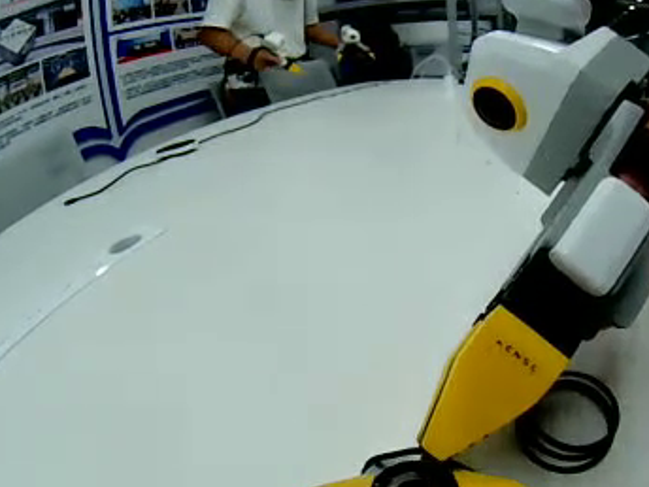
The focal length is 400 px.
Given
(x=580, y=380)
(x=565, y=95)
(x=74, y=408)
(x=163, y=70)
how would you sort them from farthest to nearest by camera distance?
1. (x=163, y=70)
2. (x=74, y=408)
3. (x=580, y=380)
4. (x=565, y=95)

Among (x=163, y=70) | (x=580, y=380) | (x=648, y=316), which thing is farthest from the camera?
(x=163, y=70)

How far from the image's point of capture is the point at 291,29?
1.416 metres

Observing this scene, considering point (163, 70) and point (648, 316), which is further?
point (163, 70)

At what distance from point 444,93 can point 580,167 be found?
3.487 ft

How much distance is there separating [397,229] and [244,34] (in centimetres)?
131.2

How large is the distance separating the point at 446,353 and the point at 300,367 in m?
0.075

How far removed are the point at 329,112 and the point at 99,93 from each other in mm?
1673

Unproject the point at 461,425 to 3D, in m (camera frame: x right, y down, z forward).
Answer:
(0.038, 0.053, 0.102)

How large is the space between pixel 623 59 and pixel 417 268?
18.5cm

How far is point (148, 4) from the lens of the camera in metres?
1.921

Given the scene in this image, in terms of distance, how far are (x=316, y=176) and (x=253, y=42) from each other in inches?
41.76

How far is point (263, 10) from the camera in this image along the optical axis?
1.287 meters

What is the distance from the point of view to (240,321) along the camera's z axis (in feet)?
0.802

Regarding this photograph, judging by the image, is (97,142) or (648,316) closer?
(648,316)

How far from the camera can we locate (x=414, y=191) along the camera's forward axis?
0.391 metres

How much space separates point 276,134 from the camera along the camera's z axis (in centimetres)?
78.3

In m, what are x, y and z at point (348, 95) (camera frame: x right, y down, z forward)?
(0.061, -0.490, 1.261)

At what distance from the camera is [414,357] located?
0.625 feet

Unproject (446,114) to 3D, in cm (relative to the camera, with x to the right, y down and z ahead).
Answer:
(23.8, -27.1, 76.5)

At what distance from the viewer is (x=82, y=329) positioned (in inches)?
10.73

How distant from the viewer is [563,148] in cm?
13.9

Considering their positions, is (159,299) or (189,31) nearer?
(159,299)
